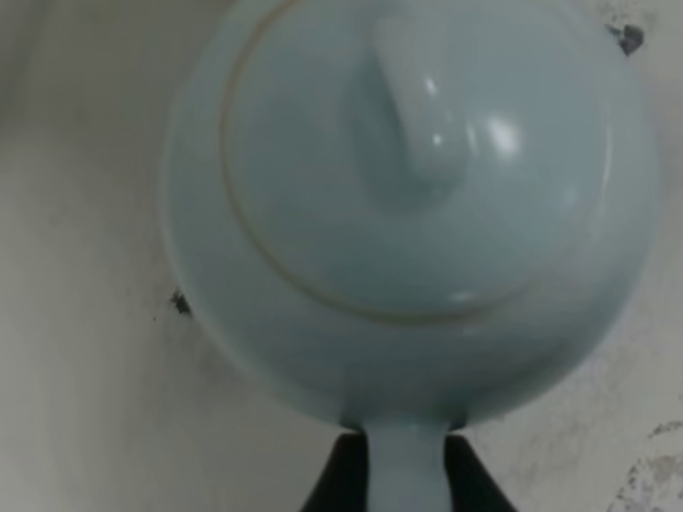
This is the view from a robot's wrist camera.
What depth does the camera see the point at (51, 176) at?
approximately 20.2 cm
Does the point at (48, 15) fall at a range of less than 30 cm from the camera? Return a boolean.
true
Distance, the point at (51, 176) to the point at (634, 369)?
approximately 14.3 cm
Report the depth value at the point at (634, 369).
approximately 17.7 cm
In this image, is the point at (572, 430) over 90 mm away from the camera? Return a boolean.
true
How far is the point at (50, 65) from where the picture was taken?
approximately 19.6 cm
